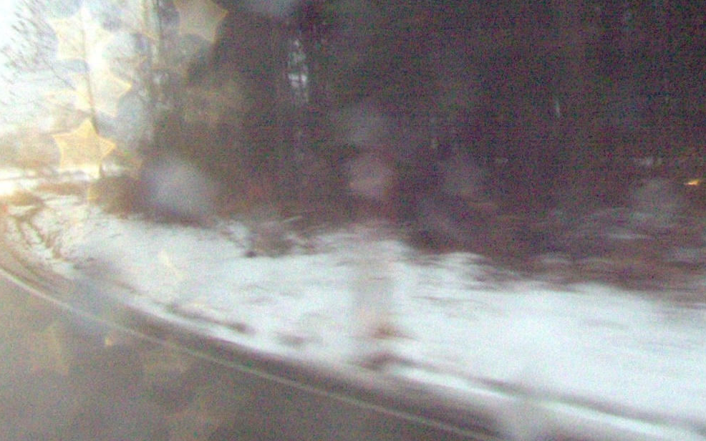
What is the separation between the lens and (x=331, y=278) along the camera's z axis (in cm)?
1137

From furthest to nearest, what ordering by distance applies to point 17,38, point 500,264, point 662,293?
1. point 17,38
2. point 500,264
3. point 662,293

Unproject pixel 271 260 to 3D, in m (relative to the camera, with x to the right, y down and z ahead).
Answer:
(-1.55, 0.73, 14.00)

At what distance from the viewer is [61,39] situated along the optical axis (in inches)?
1383

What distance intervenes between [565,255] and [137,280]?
7.22m

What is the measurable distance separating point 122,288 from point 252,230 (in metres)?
5.46

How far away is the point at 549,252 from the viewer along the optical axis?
12539 millimetres

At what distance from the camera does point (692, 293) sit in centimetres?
741

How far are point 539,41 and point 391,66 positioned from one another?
2.95 m

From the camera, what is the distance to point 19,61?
33.0 m

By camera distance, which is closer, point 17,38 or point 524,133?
point 524,133

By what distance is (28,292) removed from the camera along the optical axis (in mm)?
11201

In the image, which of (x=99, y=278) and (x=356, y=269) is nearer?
(x=356, y=269)

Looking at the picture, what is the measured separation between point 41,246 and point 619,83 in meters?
16.5

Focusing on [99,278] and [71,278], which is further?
[71,278]

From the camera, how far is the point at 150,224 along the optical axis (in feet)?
69.1

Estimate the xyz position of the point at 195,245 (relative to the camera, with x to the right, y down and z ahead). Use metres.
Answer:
(-3.45, 0.52, 16.32)

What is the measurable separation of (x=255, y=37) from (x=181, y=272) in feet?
44.6

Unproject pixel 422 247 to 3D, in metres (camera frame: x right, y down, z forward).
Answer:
(1.30, 0.47, 13.08)

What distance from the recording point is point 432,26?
13.8 m

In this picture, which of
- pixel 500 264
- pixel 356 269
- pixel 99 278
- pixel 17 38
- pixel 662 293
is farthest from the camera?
pixel 17 38

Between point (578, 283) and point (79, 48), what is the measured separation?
104 feet

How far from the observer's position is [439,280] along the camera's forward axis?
10.3m
